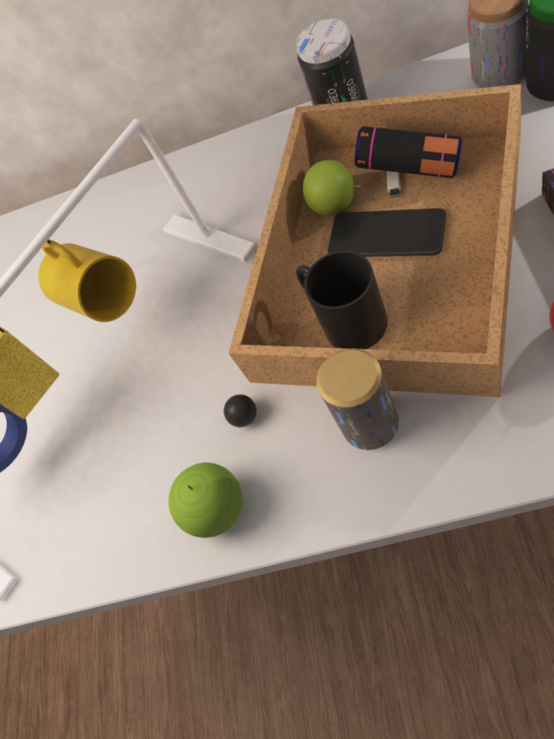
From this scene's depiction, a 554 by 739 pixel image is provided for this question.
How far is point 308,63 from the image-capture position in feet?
2.954

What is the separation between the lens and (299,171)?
3.099 ft

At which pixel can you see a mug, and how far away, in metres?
[97,285], 0.878 metres

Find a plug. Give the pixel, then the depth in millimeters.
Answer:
(393, 183), 918 millimeters

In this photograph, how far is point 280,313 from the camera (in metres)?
0.883

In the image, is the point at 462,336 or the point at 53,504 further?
the point at 53,504

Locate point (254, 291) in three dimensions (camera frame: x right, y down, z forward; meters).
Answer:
(-0.027, -0.094, 0.821)

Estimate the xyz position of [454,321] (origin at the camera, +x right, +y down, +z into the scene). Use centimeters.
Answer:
(20.9, -5.7, 79.9)

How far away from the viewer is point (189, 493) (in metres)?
0.715

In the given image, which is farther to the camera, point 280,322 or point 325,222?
point 325,222

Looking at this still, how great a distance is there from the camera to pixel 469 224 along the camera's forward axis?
85.9 centimetres

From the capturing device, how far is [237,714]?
1.347 metres

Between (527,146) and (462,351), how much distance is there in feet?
1.052

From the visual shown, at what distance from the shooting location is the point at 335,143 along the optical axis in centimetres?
98.6

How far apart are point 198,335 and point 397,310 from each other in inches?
10.56

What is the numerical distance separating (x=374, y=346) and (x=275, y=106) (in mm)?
532

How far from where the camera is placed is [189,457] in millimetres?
825

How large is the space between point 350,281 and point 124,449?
355 mm

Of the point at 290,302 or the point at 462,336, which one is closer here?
the point at 462,336
